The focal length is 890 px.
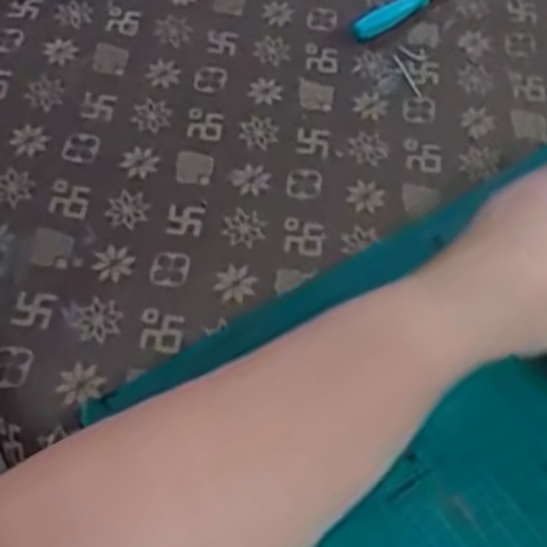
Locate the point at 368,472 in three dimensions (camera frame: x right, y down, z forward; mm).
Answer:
(35, 74, 359)

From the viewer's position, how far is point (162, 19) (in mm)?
547

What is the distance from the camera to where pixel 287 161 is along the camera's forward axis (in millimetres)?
503

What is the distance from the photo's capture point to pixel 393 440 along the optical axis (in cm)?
36.0

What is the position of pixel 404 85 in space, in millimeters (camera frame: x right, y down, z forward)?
(80, -116, 540)

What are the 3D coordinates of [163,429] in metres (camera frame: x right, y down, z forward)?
(-0.042, 0.058, 0.348)

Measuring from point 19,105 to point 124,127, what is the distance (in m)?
0.06

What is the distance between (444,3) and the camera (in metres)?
0.58

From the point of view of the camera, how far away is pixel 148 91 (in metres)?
0.52

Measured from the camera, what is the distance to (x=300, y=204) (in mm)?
490

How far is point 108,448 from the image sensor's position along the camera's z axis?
348 mm

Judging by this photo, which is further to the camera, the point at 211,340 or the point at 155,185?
the point at 155,185

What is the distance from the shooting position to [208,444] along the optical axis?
1.132 ft

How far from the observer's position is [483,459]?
1.367ft

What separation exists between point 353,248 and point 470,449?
116mm

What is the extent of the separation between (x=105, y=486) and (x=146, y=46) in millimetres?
290

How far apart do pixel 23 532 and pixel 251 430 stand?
0.09m

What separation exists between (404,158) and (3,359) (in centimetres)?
24.4

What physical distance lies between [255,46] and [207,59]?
0.106 feet
